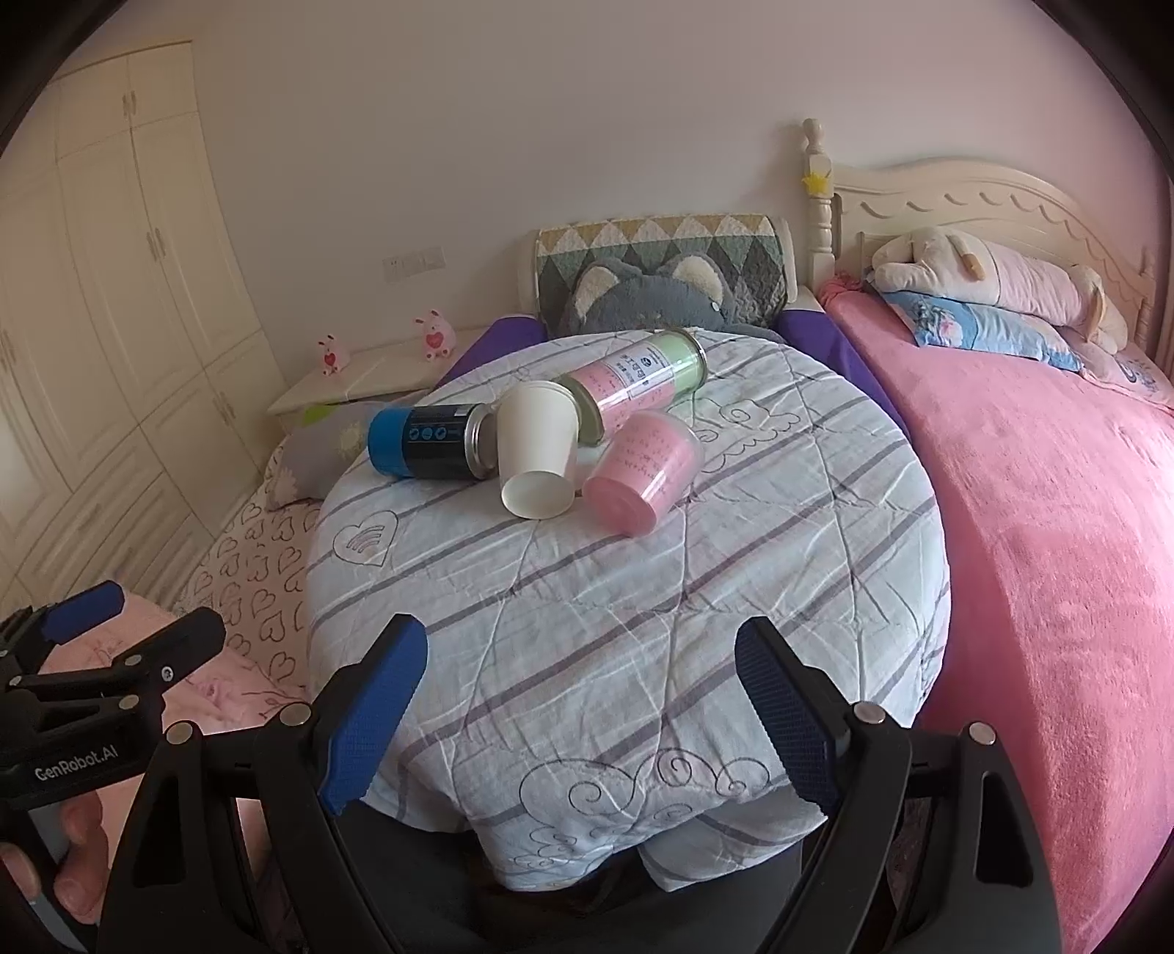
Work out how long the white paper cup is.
4.3 in.

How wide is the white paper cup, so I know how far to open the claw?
2.2 in.

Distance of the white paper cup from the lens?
13.0 in.

